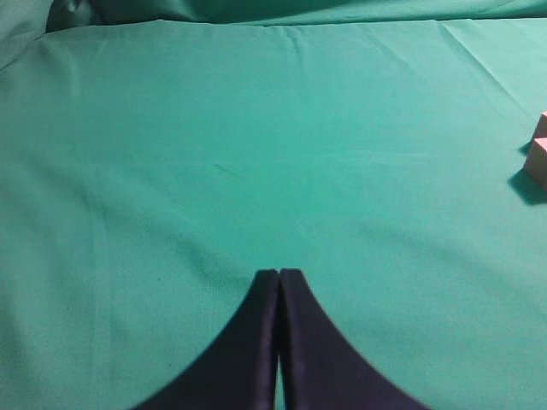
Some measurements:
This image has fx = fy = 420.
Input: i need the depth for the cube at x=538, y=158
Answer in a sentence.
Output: The cube at x=538, y=158 lies at roughly 344 mm from the camera.
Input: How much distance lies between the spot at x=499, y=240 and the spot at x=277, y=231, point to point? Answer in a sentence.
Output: A straight line from the spot at x=499, y=240 to the spot at x=277, y=231 would be 160 mm long.
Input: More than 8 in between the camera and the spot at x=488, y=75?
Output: Yes.
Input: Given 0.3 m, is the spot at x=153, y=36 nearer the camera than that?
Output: No.
